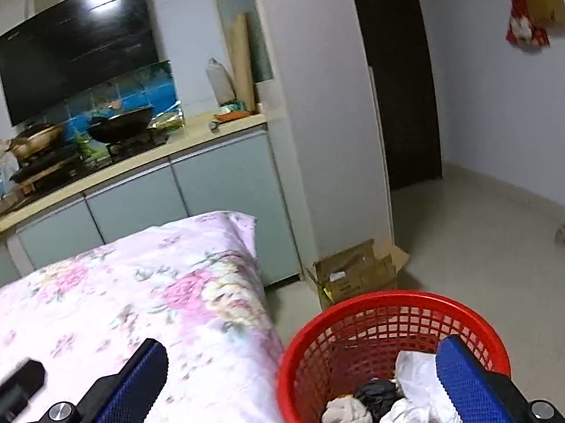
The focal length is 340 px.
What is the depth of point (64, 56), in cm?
109.1
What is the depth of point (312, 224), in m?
1.137
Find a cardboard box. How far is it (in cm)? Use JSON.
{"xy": [364, 268], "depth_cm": 111.6}
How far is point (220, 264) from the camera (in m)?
0.451
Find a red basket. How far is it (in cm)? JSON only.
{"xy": [348, 344], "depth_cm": 36.0}
